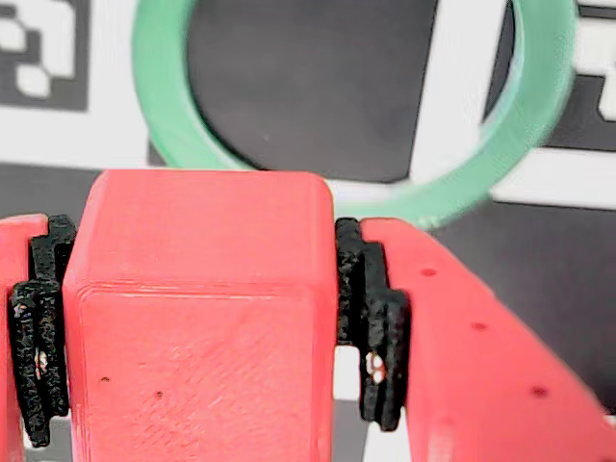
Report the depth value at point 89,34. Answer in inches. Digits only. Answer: 5.8
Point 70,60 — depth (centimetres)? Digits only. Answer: 15.1
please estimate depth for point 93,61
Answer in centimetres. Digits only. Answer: 15.1
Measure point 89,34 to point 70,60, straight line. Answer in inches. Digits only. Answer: 0.3
